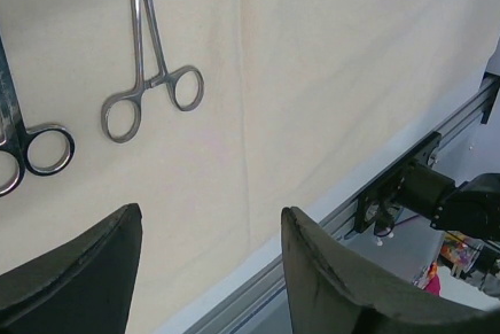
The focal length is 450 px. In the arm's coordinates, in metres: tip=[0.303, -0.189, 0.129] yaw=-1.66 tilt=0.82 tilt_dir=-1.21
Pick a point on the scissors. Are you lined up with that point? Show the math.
Scissors: at (15, 140)
Going straight down, the gripper lands at: (57, 106)
Offset right in the picture ≈ -0.023 m
Offset up in the picture ≈ -0.009 m
Picture right, in the arm's axes = (cos(yaw), sin(yaw)) = (cos(-1.66), sin(-1.66)) = (-0.089, -0.996)
Picture up, in the arm's axes = (-sin(yaw), cos(yaw)) = (0.996, -0.089)
Move = offset right * picture right + offset up * picture up = -0.023 * (-0.089, -0.996) + (-0.009) * (0.996, -0.089) = (-0.007, 0.024) m
Target = tip + move = (0.303, -0.189) + (-0.007, 0.024) = (0.296, -0.165) m
Distance to move = sqrt((-0.007)^2 + 0.024^2) = 0.025 m
Lined up (within 0.02 m)? 0.025 >= 0.02, so no
